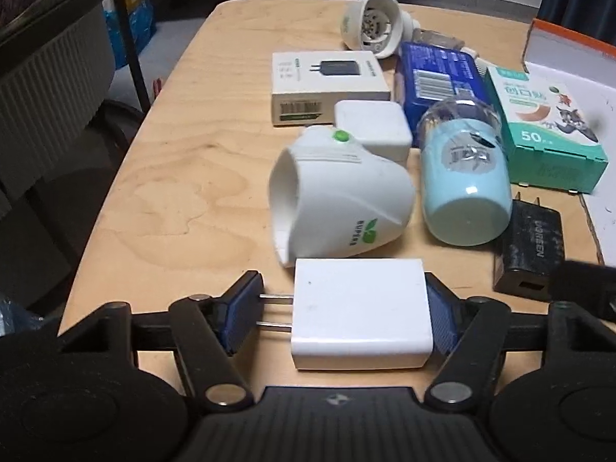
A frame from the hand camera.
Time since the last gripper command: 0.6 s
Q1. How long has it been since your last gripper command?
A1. 0.6 s

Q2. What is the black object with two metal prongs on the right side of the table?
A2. A black plug adapter

Q3. What distance separates the small white adapter @ [373, 129] from the object @ [375, 24]?
A3. roughly 13.2 centimeters

Q4. Wider than 2 centimeters? I mean the white wall charger @ [361, 315]. Reply YES or NO.
A4. YES.

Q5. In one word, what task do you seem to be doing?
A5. Grasping

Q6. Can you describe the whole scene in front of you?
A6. I'm looking down at a light wooden table holding a cluster of small items, including chargers, boxes and a light blue bottle. My black gripper is at the bottom of the view, with its fingers on either side of a white plug adapter.

